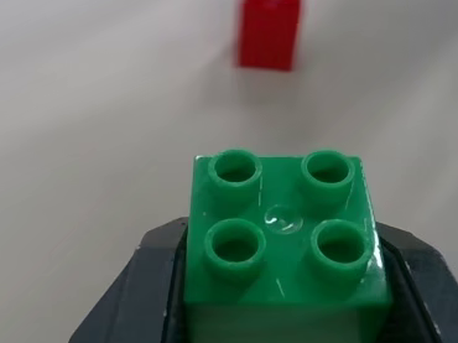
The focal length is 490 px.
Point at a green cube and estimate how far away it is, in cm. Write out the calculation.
Location: (274, 258)
Endpoints: (185, 272), (384, 272)
Size in the image = 384 − 185 = 199 px
Real size ≈ 3.1 cm
Depth = focal length × real size / size in the image = 490 × 3.1 / 199 = 7.6 cm
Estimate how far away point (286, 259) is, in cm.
7.7
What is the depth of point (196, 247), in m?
0.078
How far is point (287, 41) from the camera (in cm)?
25.6
